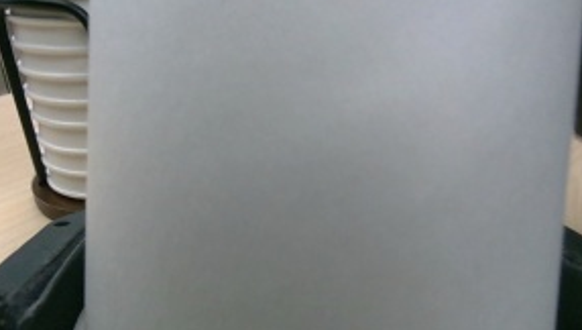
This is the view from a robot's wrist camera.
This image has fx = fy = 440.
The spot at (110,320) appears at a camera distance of 5.9 cm.
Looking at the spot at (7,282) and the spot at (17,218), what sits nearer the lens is the spot at (7,282).
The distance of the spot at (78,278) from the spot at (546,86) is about 7.6 cm.
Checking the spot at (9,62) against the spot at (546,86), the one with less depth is the spot at (546,86).
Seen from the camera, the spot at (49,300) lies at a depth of 6.5 cm.
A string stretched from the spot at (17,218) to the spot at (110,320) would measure 25.5 cm.
